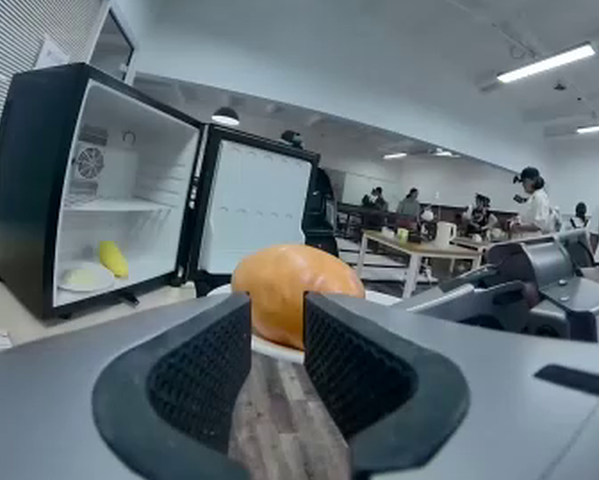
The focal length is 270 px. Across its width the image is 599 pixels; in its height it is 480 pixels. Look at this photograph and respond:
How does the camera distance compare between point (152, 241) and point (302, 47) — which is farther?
point (302, 47)

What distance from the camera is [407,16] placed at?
2636mm

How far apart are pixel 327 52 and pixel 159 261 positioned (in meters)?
3.251

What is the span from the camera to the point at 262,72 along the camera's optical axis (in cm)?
270.6

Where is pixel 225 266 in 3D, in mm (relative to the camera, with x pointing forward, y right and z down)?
(783, -212, 82)

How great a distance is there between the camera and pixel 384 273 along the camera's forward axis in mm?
3669

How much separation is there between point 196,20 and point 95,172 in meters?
3.035

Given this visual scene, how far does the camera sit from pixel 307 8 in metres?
2.557

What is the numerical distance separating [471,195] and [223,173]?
5325 mm

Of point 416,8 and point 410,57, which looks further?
point 410,57

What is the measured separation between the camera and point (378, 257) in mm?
3914

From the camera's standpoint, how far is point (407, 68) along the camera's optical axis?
3.132 m

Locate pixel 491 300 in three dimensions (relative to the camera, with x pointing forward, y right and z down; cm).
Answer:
(17.1, 12.8, 4.7)

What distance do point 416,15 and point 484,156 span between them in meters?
2.526

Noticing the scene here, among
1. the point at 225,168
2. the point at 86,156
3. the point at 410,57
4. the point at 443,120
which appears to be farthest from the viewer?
the point at 443,120

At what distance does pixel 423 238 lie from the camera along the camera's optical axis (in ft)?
9.381

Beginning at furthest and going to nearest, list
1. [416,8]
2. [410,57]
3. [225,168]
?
[410,57], [416,8], [225,168]

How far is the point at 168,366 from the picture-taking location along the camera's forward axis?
7.2cm

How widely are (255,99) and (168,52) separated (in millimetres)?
1215

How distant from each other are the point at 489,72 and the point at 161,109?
16.951 feet

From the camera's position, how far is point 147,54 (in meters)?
2.308

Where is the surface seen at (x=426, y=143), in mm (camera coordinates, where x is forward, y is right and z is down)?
(3554, 1873, -1294)
